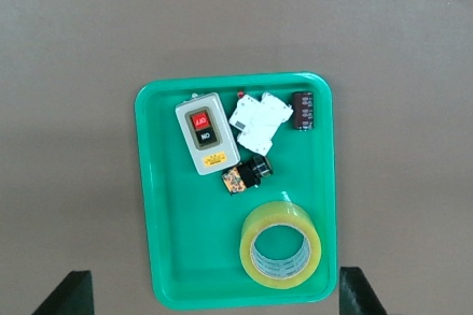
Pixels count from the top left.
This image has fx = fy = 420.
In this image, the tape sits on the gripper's right.
